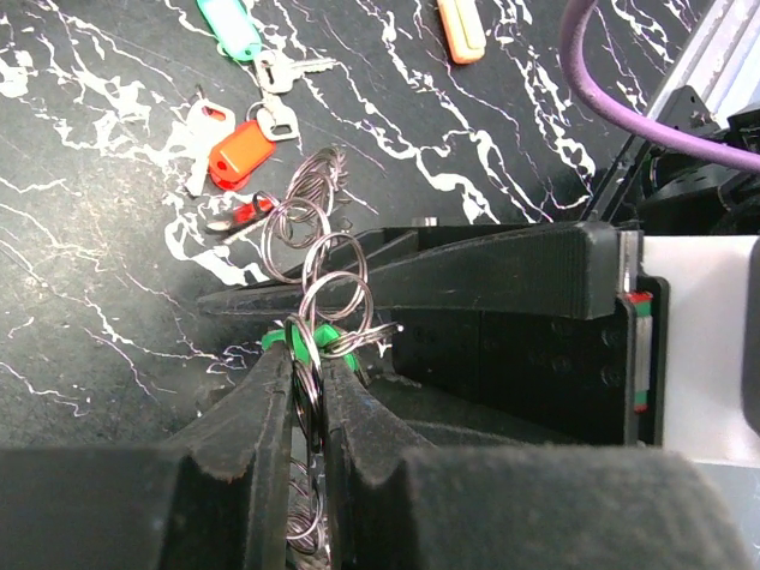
Input: open gripper how much for the red-headed key at x=240, y=153?
Output: 0.022 metres
Input: what is distance of the green key at x=325, y=335 to the camera
Output: 0.141 metres
Input: How far is the green key at x=325, y=335 from the red-headed key at x=240, y=153?
Output: 0.171 metres
